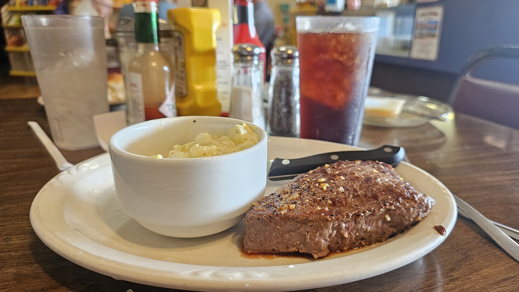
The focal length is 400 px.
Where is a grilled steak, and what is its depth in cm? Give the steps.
Location: (333, 210)
Edge pixels: (245, 228), (425, 194)
Size in the image = sqrt((425 - 245)^2 + (228 - 194)^2) = 183 px
True size ≈ 12.2 cm
Distance from the camera = focal length * true size / size in the image = 400 * 12.2 / 183 = 26.7 cm
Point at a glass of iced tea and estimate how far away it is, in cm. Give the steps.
Location: (334, 75)
Edge pixels: (330, 140), (338, 17)
Size in the image = sqrt((338 - 330)^2 + (140 - 17)^2) = 123 px
True size ≈ 13.3 cm
Distance from the camera = focal length * true size / size in the image = 400 * 13.3 / 123 = 43.3 cm
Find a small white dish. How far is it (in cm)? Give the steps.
Location: (185, 178)
Edge pixels: (113, 168), (264, 185)
Size in the image = sqrt((264 - 113)^2 + (185 - 168)^2) = 152 px
True size ≈ 9.9 cm
Distance from the camera = focal length * true size / size in the image = 400 * 9.9 / 152 = 26.1 cm
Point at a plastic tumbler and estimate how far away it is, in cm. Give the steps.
Location: (69, 74)
Edge pixels: (61, 16), (81, 147)
Size in the image = sqrt((81 - 61)^2 + (147 - 16)^2) = 133 px
True size ≈ 14.1 cm
Distance from the camera = focal length * true size / size in the image = 400 * 14.1 / 133 = 42.4 cm
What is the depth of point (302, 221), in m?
0.25
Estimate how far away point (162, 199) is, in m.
0.25
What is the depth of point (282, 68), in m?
0.48
